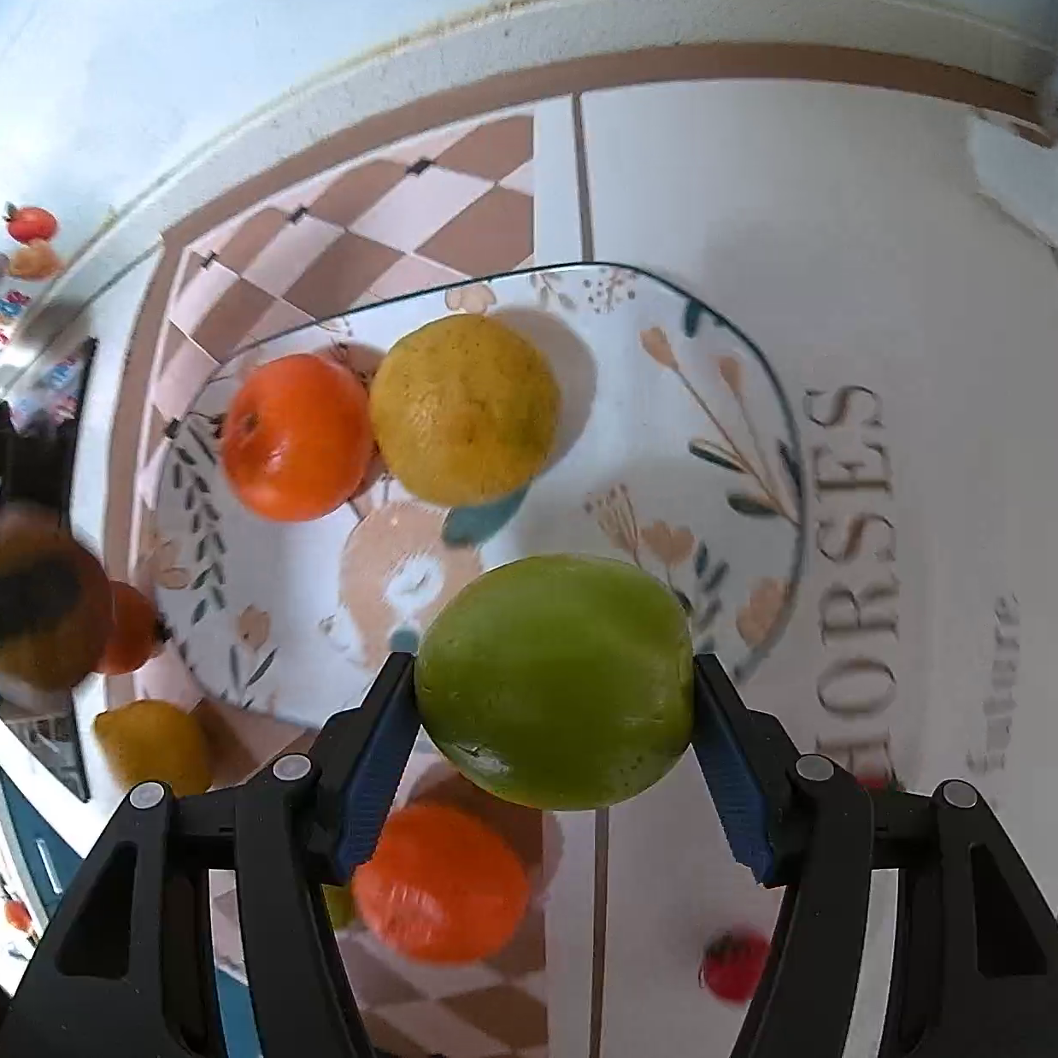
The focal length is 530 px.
Prompt: The yellow citrus fruit @ x=463, y=409 less wide than 0.1 metres?
Options: No | Yes
Response: Yes

Prompt: Does the red cherry tomato @ x=731, y=962 or the green apple @ x=555, y=684 sit farther from the camera?
Options: the green apple | the red cherry tomato
Response: the red cherry tomato

